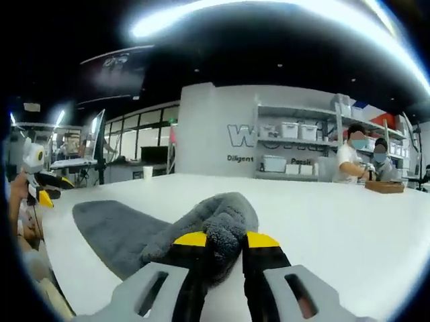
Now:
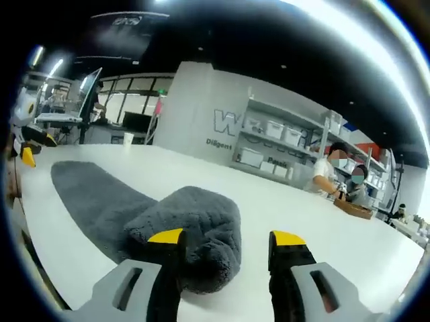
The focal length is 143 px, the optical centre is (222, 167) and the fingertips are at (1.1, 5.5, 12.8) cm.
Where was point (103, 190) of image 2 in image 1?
[125, 224]
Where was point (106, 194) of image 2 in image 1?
[129, 227]
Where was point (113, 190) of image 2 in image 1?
[137, 223]
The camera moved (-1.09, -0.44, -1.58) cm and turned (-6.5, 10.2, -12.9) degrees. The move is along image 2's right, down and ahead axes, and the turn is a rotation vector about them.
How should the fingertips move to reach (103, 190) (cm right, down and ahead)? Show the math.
Match in image 1: (125, 224)
Lens distortion: too large to triangulate
Depth by eye ≈ 20.9 cm
Right of the camera ≈ -24.1 cm
Down from the camera ≈ 4.7 cm
From the fingertips = (right, down, depth) − fingertips = (-24.1, 4.7, 20.9) − (1.1, 5.5, 12.8) = (-25.2, -0.8, 8.1) cm
Would closing now pinch that exact spot? no
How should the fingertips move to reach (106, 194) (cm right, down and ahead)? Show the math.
Match in image 1: (129, 227)
Lens distortion: too large to triangulate
Depth by eye ≈ 20.3 cm
Right of the camera ≈ -22.4 cm
Down from the camera ≈ 5.3 cm
From the fingertips = (right, down, depth) − fingertips = (-22.4, 5.3, 20.3) − (1.1, 5.5, 12.8) = (-23.5, -0.2, 7.5) cm
Would closing now pinch that exact spot? no
